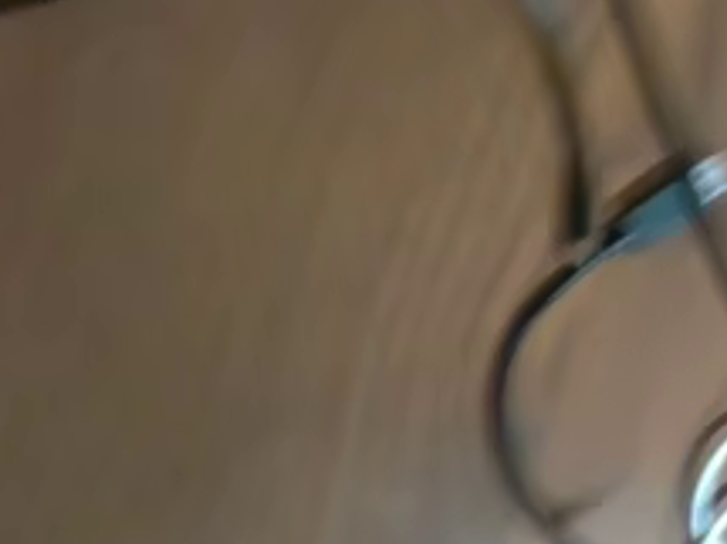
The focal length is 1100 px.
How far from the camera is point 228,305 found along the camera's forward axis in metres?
0.340

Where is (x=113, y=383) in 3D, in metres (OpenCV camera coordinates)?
(-0.069, 0.033, 0.334)

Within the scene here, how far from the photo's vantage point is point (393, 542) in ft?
1.094

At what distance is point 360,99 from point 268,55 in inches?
1.17

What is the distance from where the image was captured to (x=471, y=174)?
352mm

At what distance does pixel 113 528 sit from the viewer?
32.8cm

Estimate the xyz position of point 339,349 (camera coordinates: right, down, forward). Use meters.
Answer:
(-0.006, 0.024, 0.340)

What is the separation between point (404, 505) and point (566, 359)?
68mm

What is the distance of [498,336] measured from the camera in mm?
345

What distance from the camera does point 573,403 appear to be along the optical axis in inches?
13.55

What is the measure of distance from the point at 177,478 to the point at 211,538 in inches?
0.79

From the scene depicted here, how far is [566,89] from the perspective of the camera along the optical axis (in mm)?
358

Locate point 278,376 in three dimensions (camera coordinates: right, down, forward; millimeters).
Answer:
(-24, 32, 338)

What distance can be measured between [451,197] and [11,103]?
12.8 cm

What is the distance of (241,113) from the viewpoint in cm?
34.8

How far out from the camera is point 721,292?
0.354m

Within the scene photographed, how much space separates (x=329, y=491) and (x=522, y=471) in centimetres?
5.9

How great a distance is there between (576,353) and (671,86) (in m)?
0.097
